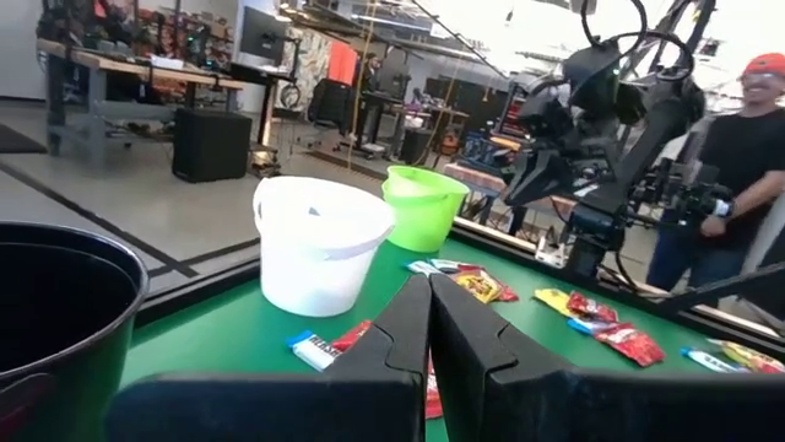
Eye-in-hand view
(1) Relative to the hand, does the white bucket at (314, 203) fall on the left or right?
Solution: It's left for the white bucket at (314, 203).
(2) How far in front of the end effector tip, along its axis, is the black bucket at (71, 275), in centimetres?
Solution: Roughly 12.1 centimetres.
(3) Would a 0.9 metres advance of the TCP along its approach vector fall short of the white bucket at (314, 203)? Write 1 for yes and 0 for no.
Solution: 0
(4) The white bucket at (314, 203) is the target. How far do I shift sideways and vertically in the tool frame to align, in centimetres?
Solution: Move 11.3 centimetres left and 9.1 centimetres down.
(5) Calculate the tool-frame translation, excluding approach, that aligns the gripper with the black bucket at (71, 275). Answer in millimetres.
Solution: Move 212 millimetres left and 58 millimetres down.
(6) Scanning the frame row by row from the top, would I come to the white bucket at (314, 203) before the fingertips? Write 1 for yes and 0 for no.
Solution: 1.
